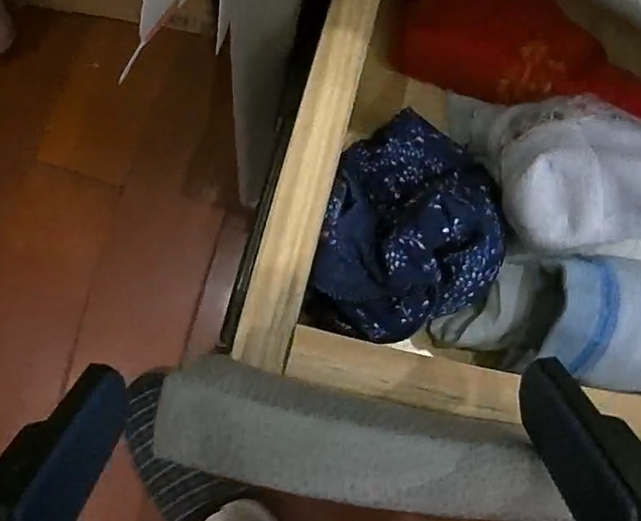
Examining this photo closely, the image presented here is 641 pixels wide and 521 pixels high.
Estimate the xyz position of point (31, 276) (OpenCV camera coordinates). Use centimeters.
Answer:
(-30.5, 2.3, 48.4)

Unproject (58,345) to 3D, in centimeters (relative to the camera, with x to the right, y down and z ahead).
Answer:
(-27.0, 9.3, 48.1)

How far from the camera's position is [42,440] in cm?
7.7

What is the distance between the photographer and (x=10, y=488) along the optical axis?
0.210ft

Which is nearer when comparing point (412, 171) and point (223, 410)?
point (223, 410)

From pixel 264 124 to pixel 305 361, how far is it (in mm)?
154

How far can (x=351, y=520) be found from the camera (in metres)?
0.50

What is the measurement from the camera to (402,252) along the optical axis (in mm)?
156

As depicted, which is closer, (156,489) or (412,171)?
(412,171)

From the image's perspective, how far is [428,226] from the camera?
156 mm

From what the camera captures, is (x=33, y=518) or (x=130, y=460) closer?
(x=33, y=518)

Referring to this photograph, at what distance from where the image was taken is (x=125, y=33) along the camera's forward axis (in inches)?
20.66

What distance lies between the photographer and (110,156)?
50.9 cm

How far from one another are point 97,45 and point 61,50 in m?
0.05

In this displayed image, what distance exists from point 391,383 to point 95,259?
440 mm

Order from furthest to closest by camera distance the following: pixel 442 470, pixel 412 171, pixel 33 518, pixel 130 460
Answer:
pixel 130 460
pixel 412 171
pixel 442 470
pixel 33 518

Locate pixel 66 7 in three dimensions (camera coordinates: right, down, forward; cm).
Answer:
(-30.3, -29.3, 50.2)

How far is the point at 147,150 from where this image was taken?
51.5 cm

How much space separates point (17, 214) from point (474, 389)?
517 millimetres

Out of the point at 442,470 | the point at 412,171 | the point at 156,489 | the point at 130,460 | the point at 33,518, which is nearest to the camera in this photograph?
the point at 33,518

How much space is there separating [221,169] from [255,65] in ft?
1.12

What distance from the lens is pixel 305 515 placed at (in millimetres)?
494

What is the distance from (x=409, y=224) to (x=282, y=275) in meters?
0.05
